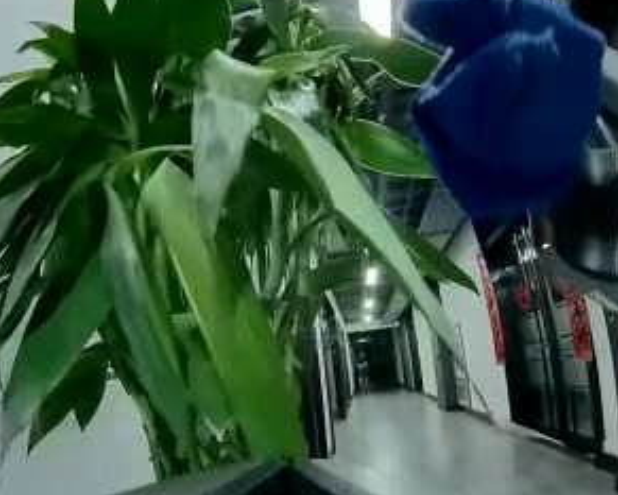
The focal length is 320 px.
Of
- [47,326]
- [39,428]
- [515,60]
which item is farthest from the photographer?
[39,428]

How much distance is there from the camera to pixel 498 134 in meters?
0.128

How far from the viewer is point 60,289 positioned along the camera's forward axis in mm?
167

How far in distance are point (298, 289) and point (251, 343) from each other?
0.175 m

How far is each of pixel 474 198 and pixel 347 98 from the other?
251 millimetres

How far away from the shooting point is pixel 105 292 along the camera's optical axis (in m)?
0.162

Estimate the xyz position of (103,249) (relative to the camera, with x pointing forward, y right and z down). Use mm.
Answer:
(165, -118, -2)

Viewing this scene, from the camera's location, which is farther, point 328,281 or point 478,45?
point 328,281

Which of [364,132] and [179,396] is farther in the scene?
[364,132]

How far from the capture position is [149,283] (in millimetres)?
154

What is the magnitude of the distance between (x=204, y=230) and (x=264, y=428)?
102mm

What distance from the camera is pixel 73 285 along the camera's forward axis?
0.168 metres

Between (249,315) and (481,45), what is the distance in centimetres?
15.7

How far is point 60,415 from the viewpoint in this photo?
342mm

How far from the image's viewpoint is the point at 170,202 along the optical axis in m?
0.156

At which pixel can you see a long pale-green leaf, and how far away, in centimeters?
(221, 309), 14.6 centimeters

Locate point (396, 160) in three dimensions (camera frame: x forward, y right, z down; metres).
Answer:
(0.410, 0.111, -0.113)

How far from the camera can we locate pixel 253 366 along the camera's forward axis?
144mm
